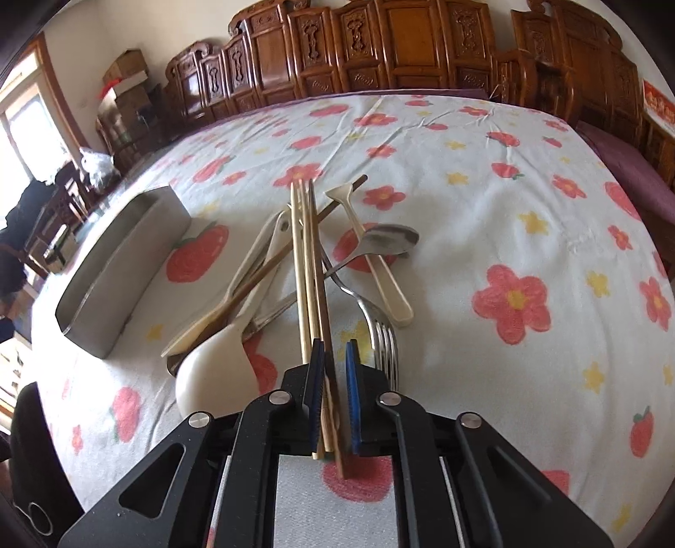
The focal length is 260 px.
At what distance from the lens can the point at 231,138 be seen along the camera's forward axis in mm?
470

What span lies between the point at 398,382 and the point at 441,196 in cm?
15.8

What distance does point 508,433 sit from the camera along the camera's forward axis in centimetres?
9.1

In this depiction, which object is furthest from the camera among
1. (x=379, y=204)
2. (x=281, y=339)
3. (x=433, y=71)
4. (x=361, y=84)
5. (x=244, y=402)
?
(x=361, y=84)

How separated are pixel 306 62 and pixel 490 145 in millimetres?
1160

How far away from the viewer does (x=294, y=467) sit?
0.107 metres

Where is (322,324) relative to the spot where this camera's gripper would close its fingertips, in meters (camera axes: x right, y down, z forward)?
(-0.008, -0.015, 0.006)

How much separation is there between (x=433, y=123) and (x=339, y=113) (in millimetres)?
181

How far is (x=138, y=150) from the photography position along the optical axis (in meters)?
1.254

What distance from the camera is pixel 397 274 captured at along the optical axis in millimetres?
164

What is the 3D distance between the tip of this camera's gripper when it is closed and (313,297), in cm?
3.5

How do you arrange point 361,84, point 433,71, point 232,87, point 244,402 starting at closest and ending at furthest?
point 244,402, point 433,71, point 361,84, point 232,87

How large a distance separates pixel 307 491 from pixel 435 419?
0.258 feet

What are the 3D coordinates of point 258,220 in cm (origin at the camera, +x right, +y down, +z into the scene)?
(-7.4, -6.1, 23.6)

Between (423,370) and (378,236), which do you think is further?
(378,236)

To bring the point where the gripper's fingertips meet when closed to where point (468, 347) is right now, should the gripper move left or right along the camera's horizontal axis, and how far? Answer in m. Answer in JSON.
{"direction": "right", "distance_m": 0.070}

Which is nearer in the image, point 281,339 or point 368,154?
point 281,339

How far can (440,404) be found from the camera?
0.112m

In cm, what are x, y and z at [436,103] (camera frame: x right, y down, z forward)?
(18.3, -32.9, 36.3)

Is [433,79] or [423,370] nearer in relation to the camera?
[423,370]

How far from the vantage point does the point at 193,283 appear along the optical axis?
205mm

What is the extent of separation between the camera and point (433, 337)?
5.25 inches

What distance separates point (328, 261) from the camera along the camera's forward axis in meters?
0.173

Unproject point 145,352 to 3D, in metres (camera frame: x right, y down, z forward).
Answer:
(-0.161, 0.057, 0.172)

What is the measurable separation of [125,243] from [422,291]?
26.4cm

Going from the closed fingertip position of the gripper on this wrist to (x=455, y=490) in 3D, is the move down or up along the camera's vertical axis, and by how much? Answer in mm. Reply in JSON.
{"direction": "down", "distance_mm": 21}

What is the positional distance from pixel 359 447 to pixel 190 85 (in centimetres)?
202.1
